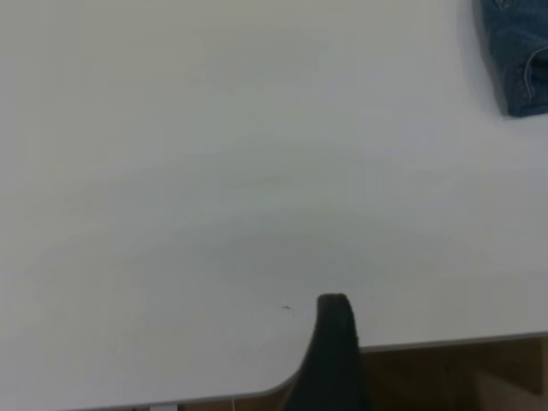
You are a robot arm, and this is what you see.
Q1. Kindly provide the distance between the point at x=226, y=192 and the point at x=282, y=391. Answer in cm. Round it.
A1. The distance is about 15 centimetres.

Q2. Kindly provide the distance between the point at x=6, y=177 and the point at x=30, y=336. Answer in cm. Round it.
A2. The distance is about 13 centimetres.

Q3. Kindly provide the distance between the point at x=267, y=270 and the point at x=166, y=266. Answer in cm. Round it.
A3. The distance is about 7 centimetres.

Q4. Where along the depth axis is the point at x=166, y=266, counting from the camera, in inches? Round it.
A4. 15 inches from the camera.

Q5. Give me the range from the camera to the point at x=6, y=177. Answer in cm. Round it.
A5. Close to 41 centimetres.

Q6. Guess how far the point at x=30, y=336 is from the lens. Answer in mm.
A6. Around 359 millimetres.

